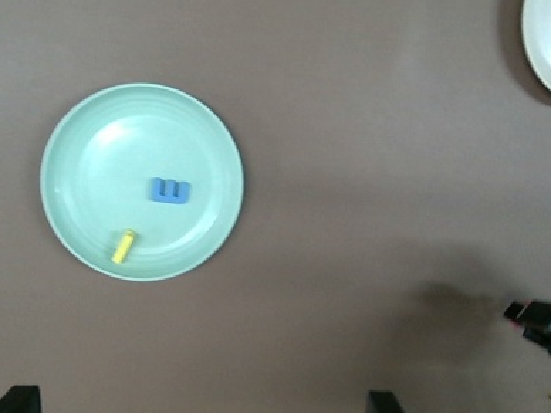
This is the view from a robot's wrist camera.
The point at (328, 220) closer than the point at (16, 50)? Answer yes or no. No.
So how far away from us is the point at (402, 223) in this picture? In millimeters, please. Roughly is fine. Around 633 millimeters.
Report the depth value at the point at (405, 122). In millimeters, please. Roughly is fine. Around 616 millimeters.
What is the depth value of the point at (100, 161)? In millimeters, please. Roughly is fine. Around 550 millimeters.
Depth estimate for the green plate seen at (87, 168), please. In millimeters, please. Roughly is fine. Around 548 millimeters.
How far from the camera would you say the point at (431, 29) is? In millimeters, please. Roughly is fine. Around 606 millimeters.
